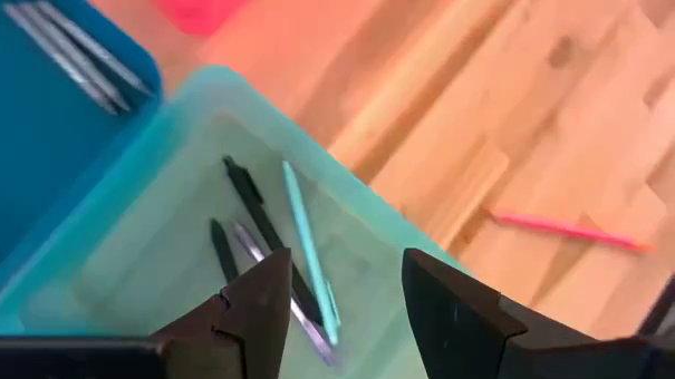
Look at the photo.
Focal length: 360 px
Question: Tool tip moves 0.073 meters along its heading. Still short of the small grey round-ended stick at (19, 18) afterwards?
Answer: yes

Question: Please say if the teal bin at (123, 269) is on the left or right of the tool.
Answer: Left, that's it.

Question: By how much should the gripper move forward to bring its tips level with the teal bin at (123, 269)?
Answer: Roughly 0.123 meters.

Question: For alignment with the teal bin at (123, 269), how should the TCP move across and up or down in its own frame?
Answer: Go 0.148 meters to the left and 0.073 meters down.

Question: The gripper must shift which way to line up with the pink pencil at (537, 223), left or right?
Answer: I'd say right.

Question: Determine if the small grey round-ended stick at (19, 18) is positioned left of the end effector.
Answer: yes

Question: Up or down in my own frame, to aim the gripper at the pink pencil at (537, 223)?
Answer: You'd move down.

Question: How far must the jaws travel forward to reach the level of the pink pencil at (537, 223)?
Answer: 0.207 meters along the approach axis.

